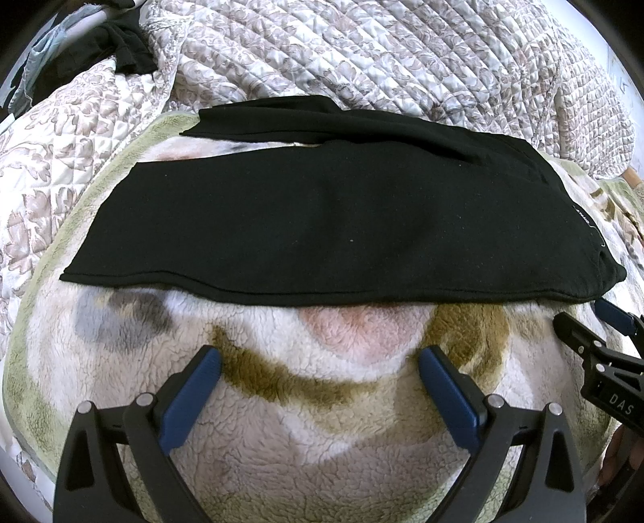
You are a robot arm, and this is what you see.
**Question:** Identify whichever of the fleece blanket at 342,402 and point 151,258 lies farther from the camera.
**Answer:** Point 151,258.

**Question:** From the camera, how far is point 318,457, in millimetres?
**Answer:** 78 millimetres.

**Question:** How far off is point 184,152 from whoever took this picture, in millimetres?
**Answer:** 230 millimetres.

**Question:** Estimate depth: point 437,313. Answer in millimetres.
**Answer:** 116 millimetres.

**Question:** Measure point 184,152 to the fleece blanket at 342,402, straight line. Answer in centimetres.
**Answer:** 29.1 centimetres.

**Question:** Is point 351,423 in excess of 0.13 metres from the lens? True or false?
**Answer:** False.

